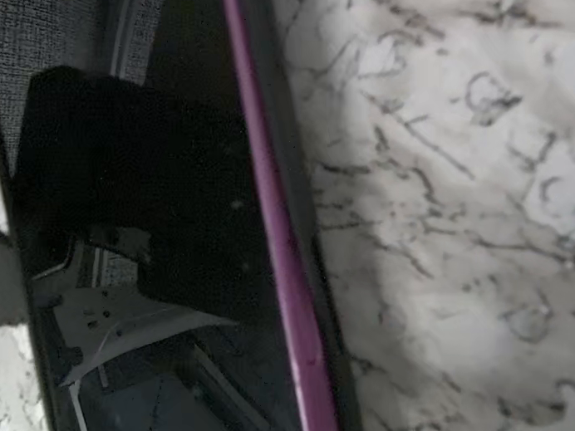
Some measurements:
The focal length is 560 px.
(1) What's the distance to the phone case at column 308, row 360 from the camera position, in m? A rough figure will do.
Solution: about 0.09 meters
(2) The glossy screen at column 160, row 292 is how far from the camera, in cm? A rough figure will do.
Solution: about 10 centimeters
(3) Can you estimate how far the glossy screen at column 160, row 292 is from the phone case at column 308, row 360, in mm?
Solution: about 33 millimeters
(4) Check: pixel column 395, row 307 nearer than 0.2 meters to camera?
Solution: yes
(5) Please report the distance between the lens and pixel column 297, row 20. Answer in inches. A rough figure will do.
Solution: about 4 inches
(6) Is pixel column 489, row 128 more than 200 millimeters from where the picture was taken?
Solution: no
